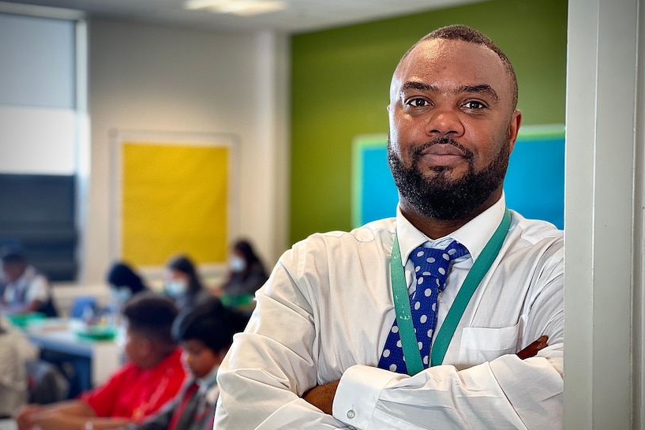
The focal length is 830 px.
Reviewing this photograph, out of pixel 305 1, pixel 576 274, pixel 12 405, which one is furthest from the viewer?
pixel 305 1

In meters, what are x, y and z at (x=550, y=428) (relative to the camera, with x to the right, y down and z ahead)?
(0.37, 0.35, 1.34)

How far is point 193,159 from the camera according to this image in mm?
8589

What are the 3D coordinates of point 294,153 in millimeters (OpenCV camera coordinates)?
(-300, -650, 8776)

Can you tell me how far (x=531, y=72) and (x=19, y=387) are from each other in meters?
4.32

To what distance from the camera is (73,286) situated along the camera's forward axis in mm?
7836

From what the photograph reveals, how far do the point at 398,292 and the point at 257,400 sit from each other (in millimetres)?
331

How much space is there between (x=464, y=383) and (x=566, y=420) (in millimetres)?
254

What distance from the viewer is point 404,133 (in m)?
1.56

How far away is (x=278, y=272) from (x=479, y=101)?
520mm

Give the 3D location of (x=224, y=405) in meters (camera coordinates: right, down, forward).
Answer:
(-0.18, 0.35, 1.55)

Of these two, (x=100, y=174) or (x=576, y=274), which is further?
(x=100, y=174)

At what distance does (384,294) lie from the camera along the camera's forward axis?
1.61 m

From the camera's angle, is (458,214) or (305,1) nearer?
(458,214)

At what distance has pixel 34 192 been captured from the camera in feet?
25.4

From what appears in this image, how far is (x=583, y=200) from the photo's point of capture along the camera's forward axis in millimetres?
1133

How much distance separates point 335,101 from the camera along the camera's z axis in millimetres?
8233

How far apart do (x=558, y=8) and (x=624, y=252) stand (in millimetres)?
5620

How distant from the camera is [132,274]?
6360 mm

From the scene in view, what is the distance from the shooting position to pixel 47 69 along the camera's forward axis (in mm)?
7793

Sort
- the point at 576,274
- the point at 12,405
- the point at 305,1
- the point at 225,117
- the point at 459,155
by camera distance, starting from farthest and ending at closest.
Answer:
the point at 225,117, the point at 305,1, the point at 12,405, the point at 459,155, the point at 576,274

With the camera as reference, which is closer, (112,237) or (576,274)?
(576,274)

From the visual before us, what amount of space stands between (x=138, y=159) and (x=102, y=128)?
0.47m
